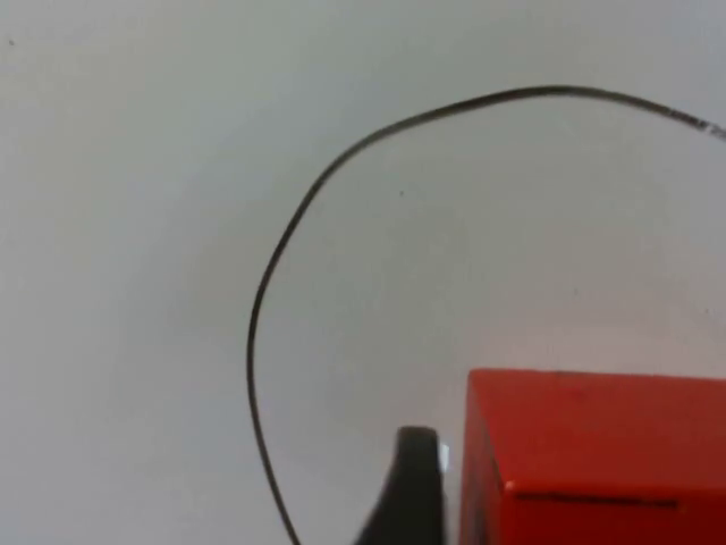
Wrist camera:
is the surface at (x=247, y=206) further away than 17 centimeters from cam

No

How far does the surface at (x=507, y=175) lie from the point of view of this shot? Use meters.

Around 0.128 meters

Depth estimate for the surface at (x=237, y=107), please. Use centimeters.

Around 13.0 centimeters

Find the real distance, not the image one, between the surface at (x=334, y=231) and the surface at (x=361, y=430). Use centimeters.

Around 4.0 centimeters

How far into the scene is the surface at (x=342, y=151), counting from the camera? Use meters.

Around 0.130 meters

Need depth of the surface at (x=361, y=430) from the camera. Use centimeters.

Around 13.8 centimeters

